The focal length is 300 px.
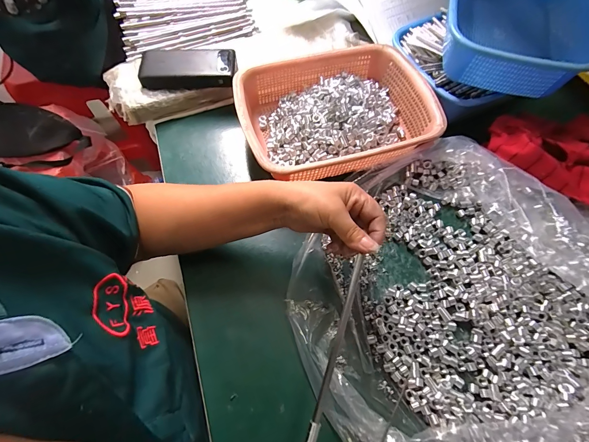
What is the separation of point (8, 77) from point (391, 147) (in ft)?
3.463

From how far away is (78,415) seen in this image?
15.9 cm

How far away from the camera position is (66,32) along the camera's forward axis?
788 mm

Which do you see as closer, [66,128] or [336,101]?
[336,101]

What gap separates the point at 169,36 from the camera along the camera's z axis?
54.5 centimetres

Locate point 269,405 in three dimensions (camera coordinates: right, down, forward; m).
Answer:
(-0.028, 0.214, 0.349)

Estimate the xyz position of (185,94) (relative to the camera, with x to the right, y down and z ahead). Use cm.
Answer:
(-18.2, -21.1, 50.3)

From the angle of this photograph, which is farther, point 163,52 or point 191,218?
point 163,52

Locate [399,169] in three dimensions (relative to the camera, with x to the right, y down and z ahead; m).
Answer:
(0.166, -0.081, 0.476)

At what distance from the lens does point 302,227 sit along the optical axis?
1.163 ft

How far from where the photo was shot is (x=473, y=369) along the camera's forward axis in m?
0.362

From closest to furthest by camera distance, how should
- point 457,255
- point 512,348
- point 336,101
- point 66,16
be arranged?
1. point 512,348
2. point 457,255
3. point 336,101
4. point 66,16

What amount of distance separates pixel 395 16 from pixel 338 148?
1.144 feet

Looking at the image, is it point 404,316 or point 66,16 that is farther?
point 66,16

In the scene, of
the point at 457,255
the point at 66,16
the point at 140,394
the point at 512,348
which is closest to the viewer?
the point at 140,394

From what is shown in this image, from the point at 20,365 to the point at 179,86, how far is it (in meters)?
0.462

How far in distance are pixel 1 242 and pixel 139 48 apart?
49.7cm

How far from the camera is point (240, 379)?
0.358m

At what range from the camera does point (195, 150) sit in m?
0.496

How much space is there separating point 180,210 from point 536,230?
18.69 inches

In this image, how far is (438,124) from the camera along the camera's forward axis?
1.444 feet

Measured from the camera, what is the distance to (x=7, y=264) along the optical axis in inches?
6.80

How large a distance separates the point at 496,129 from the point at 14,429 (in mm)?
587
